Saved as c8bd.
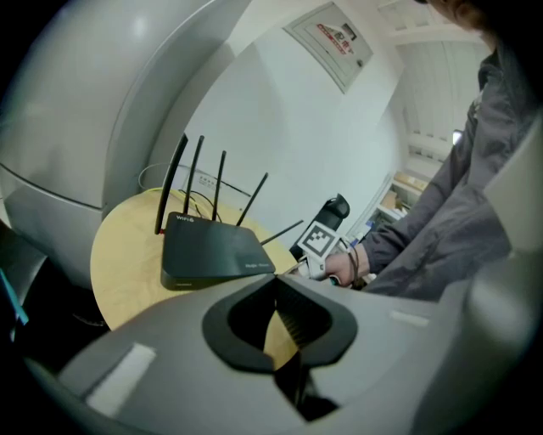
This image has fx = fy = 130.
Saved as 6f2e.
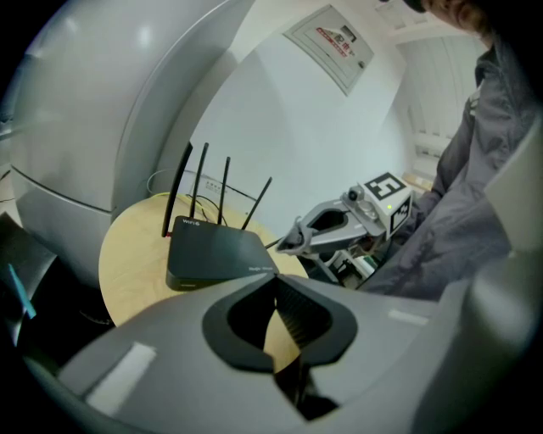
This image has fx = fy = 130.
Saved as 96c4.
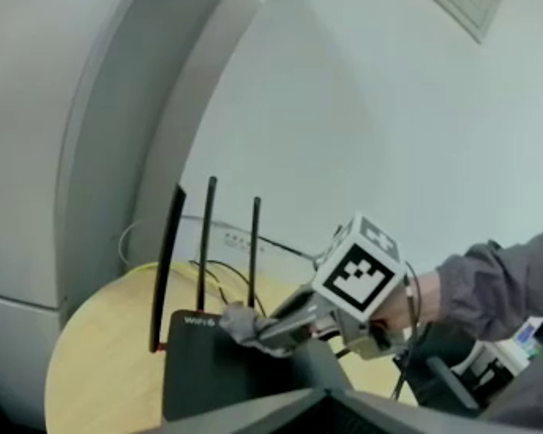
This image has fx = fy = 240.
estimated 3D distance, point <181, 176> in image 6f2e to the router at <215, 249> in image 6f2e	16.4 centimeters
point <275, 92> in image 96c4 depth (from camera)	53.5 centimeters
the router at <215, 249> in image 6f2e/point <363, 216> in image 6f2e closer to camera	point <363, 216> in image 6f2e
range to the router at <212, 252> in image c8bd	24.0 centimeters
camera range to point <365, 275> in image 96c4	19.8 centimeters
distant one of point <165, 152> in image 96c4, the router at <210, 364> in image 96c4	point <165, 152> in image 96c4
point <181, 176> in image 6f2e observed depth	19.9 centimeters
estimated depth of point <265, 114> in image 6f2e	46.5 centimeters
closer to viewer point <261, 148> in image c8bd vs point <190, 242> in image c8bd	point <190, 242> in image c8bd
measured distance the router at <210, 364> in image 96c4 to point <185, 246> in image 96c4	40.9 centimeters
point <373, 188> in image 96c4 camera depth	58.0 centimeters
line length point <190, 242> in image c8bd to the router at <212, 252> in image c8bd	4.7 centimeters
